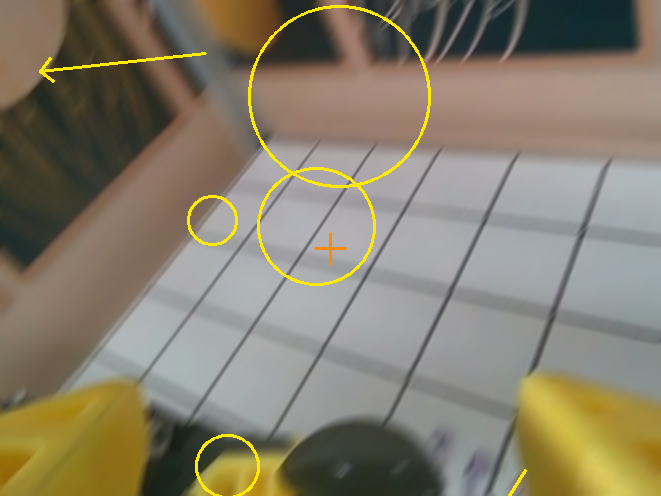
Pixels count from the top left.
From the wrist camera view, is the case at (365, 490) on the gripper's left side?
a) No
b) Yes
a
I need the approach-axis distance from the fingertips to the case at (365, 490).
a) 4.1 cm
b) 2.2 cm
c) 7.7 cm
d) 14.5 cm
a
